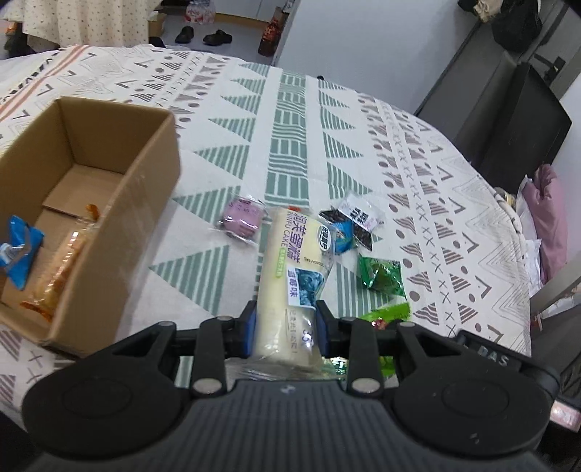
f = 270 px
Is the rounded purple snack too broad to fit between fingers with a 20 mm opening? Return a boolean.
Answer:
true
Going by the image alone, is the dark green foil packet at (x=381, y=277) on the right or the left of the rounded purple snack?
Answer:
right
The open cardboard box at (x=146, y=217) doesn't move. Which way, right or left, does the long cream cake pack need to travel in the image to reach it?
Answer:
left
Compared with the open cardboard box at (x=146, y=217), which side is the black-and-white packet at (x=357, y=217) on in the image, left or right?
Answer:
right
